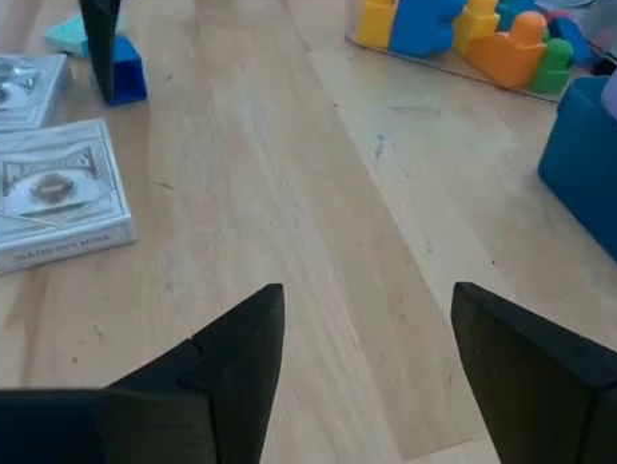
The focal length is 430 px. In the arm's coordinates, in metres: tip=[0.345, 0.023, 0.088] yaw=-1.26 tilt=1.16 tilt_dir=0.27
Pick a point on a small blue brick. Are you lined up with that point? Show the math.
Small blue brick: at (126, 68)
Going straight down, the gripper lands at: (333, 434)
Gap right in the picture ≈ -0.146 m
Gap up in the picture ≈ 0.225 m
Picture right, in the arm's axes = (cos(yaw), sin(yaw)) = (cos(-1.26), sin(-1.26)) = (0.306, -0.952)
Picture up, in the arm's axes = (-sin(yaw), cos(yaw)) = (0.952, 0.306)
Move = gap right * picture right + gap up * picture up = -0.146 * (0.306, -0.952) + 0.225 * (0.952, 0.306) = (0.170, 0.208) m
Goal = tip + move = (0.345, 0.023) + (0.170, 0.208) = (0.515, 0.231) m
Distance to move = sqrt(0.170^2 + 0.208^2) = 0.269 m
Lined up (within 0.02 m)? 0.269 >= 0.02, so no
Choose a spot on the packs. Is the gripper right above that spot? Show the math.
Packs: at (54, 198)
Going straight down, the gripper lands at: (333, 434)
Gap right in the picture ≈ -0.144 m
Gap up in the picture ≈ 0.100 m
Picture right, in the arm's axes = (cos(yaw), sin(yaw)) = (cos(-1.26), sin(-1.26)) = (0.306, -0.952)
Picture up, in the arm's axes = (-sin(yaw), cos(yaw)) = (0.952, 0.306)
Move = gap right * picture right + gap up * picture up = -0.144 * (0.306, -0.952) + 0.100 * (0.952, 0.306) = (0.051, 0.168) m
Goal = tip + move = (0.345, 0.023) + (0.051, 0.168) = (0.396, 0.191) m
Distance to move = sqrt(0.051^2 + 0.168^2) = 0.176 m
Lined up (within 0.02 m)? 0.176 >= 0.02, so no
